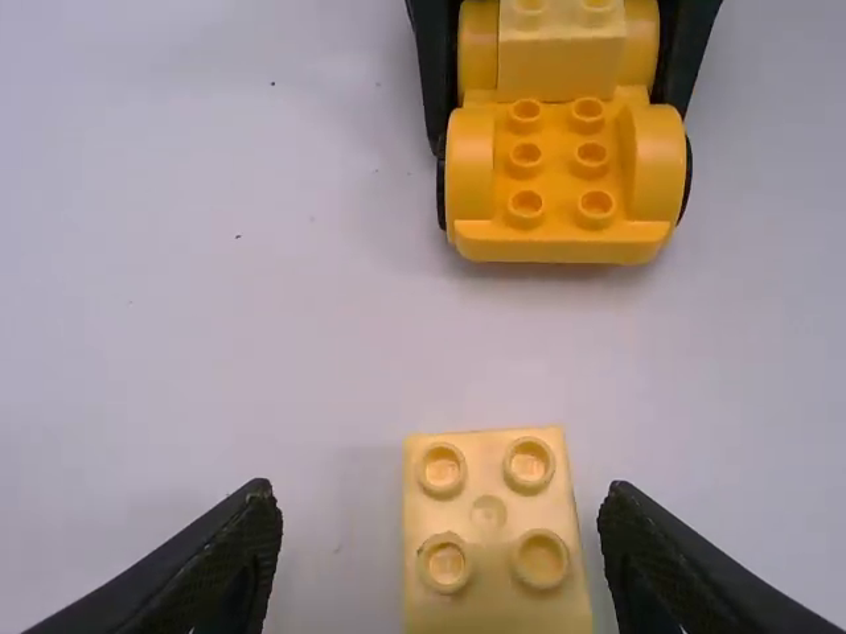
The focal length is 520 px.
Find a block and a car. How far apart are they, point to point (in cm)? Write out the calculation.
Block: pixel (492, 596), depth ≈ 8.6 cm
Car: pixel (558, 173), depth ≈ 12.9 cm
Offset in the image plane ≈ 8.6 cm
Depth offset = 12.9 - 8.6 = 4.3 cm
Distance = √(offset in the image plane² + depth offset²) = √(8.6² + 4.3²) = 9.6 cm
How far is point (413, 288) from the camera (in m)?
0.144
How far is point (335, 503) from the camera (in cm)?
11.8
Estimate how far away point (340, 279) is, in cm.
14.7
